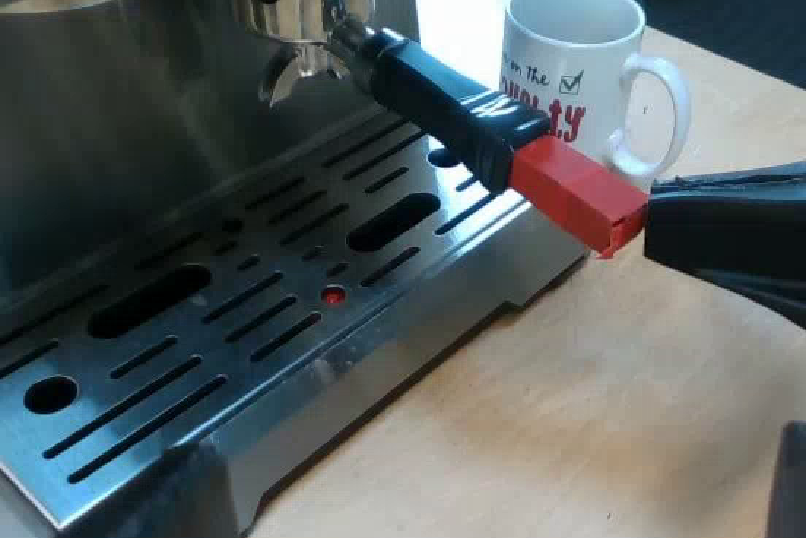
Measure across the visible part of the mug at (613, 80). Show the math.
Physical size ≈ 12.4 cm
Edges: (507, 11), (687, 128)
Size in the image = √((687 - 507)² + (128 - 11)²) = 215 px
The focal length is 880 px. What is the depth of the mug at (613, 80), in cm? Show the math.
Depth = focal length × physical size / size in the image = 880 × 12.4 / 215 = 50.8 cm
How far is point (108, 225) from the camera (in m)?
0.393
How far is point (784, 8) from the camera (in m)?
1.122
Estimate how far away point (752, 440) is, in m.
0.414
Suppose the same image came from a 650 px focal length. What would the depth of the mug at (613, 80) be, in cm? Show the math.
Depth = focal length × physical size / size in the image = 650 × 12.4 / 215 = 37.5 cm
